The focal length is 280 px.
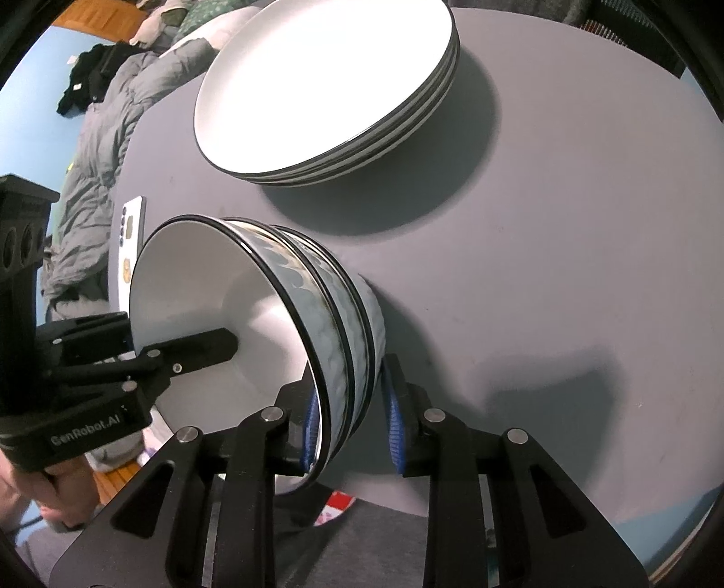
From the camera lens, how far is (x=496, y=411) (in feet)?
0.42

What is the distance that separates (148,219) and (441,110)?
0.31 meters

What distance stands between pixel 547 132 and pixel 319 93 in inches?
5.44

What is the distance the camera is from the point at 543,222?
4.51 inches

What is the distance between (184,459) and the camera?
5.2 centimetres

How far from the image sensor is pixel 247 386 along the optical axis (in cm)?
15.2

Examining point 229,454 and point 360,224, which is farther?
point 360,224

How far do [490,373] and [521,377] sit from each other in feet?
0.06

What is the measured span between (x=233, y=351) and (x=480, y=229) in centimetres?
15.0

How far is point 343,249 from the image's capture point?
0.16 metres

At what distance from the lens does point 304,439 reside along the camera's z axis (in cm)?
6.6

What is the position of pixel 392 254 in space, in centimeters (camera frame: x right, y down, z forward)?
(2.2, -2.0, 14.7)

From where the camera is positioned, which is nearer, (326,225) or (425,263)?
(425,263)

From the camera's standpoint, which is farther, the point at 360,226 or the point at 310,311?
the point at 360,226

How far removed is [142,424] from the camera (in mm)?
80

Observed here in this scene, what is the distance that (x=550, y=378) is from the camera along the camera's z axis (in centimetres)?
11.6

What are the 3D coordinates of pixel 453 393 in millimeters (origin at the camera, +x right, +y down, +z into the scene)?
(56, 55, 138)

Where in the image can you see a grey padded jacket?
(100,149)
